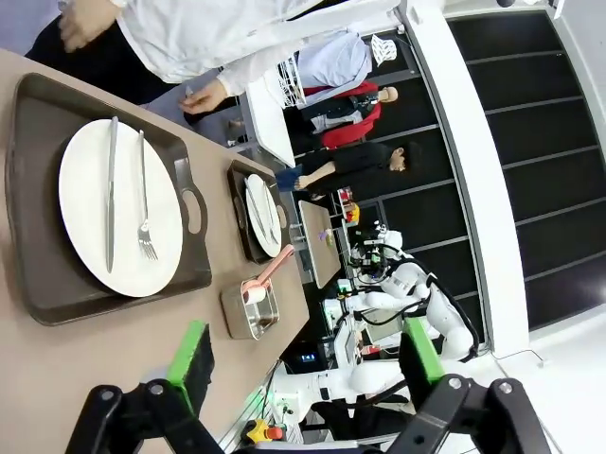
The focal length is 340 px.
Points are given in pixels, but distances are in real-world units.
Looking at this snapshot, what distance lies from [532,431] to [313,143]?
3.25 metres

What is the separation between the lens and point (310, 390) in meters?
1.09

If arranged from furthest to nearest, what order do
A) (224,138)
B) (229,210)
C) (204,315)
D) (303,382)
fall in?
(224,138), (303,382), (229,210), (204,315)

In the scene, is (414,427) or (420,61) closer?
(414,427)

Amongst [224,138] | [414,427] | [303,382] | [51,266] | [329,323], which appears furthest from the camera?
[224,138]

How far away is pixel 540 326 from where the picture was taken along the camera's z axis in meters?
3.99

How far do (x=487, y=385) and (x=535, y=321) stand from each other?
1.32m

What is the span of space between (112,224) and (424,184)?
15.466 feet

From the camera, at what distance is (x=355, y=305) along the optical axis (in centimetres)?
218.1

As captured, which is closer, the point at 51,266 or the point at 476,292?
the point at 51,266

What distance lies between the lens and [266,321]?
79.7 centimetres

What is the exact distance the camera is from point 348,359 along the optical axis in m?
2.38

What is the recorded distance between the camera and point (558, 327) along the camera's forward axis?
3.87 m

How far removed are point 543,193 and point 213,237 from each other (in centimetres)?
483.6

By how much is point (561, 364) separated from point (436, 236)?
249.4cm

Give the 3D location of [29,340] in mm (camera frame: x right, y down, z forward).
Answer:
(-273, 108, 256)

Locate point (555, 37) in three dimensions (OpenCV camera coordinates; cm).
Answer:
(399.3, -307.4, 370.4)

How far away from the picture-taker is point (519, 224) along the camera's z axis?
13.330 feet

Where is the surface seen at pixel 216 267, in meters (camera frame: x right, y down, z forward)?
(-0.177, 0.072, 0.697)

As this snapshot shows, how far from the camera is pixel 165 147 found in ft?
1.96

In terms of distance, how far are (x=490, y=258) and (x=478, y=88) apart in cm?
239.6

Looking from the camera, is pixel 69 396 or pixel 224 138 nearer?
pixel 69 396

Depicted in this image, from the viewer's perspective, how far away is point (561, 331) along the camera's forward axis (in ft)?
12.40
